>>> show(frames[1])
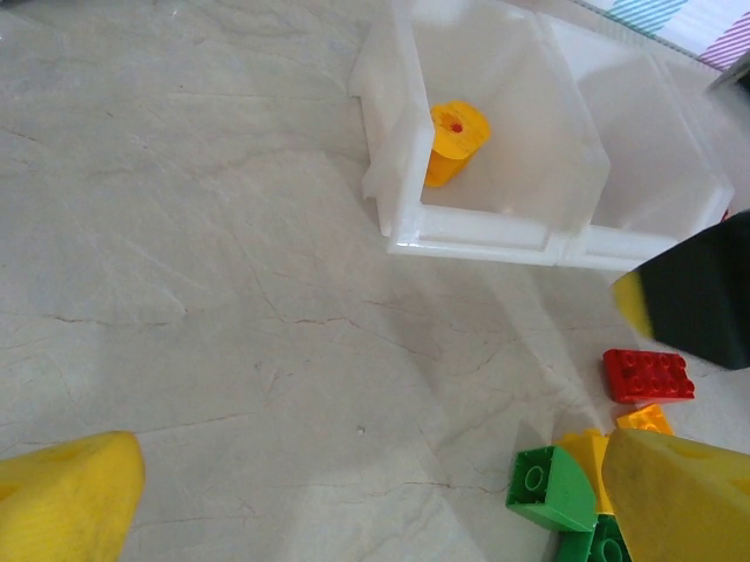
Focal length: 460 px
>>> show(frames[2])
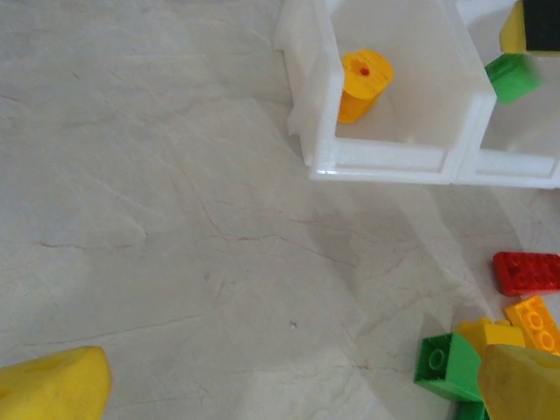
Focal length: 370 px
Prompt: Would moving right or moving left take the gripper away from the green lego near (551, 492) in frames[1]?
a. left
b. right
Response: a.

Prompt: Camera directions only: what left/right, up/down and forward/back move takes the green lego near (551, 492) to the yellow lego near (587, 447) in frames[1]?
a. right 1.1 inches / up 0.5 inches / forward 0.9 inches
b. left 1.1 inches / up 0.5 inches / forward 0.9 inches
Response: a.

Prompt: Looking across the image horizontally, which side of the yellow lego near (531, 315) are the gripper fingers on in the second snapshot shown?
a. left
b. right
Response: a.

